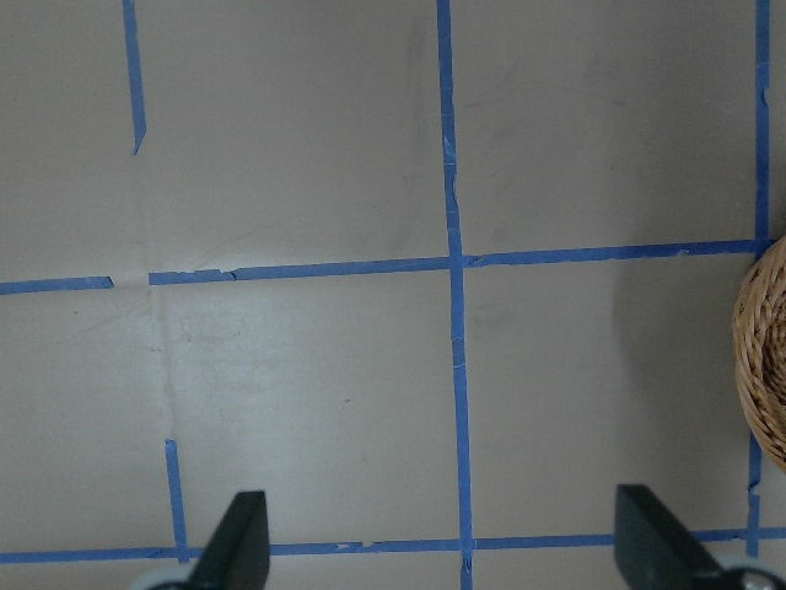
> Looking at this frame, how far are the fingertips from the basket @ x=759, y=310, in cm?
around 31.5 centimeters
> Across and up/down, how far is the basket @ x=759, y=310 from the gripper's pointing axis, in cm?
right: 22.6 centimeters, up: 2.4 centimeters
